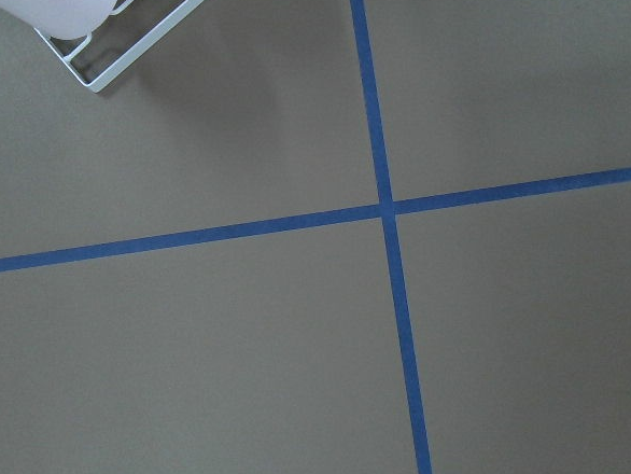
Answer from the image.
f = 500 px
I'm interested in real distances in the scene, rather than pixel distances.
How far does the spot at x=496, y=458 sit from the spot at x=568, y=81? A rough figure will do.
It comes to 28cm.
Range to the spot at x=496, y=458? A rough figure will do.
Roughly 36cm from the viewpoint.
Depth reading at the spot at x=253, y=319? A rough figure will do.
37cm from the camera.
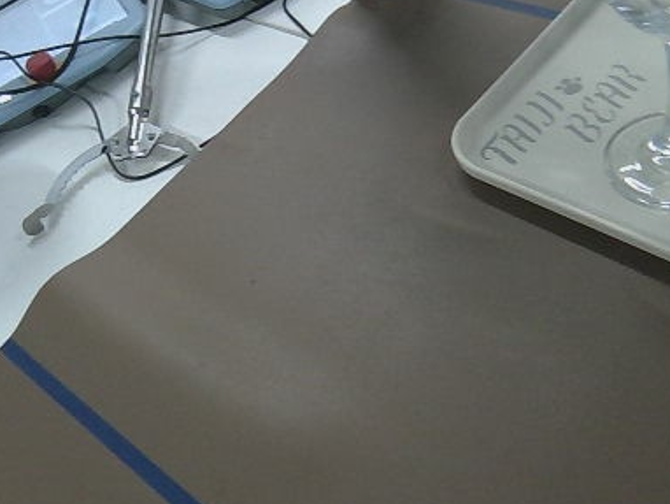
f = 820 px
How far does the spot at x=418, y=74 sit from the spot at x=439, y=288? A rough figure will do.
It comes to 18cm.
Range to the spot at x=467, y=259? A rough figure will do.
Roughly 45cm from the viewpoint.
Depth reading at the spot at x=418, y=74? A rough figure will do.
56cm from the camera.
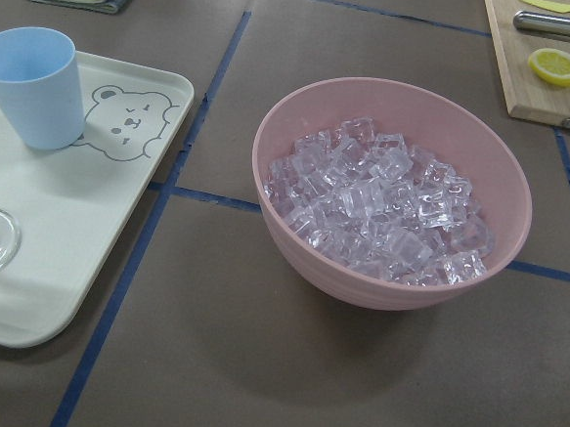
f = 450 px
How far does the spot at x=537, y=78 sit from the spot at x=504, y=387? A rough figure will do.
It comes to 40cm.
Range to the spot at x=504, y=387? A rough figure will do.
Roughly 33cm from the viewpoint.
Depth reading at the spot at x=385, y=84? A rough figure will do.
39cm from the camera.
